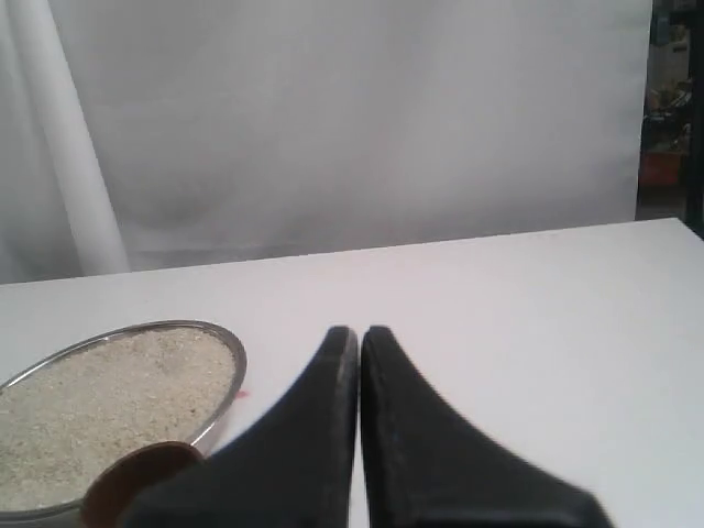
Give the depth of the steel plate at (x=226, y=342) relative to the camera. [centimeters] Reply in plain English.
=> The depth of the steel plate at (x=226, y=342) is 50.8 cm.
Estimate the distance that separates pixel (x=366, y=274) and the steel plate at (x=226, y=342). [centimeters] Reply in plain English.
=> The distance of pixel (x=366, y=274) from the steel plate at (x=226, y=342) is about 21.6 cm.
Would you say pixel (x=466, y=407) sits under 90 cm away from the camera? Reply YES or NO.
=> YES.
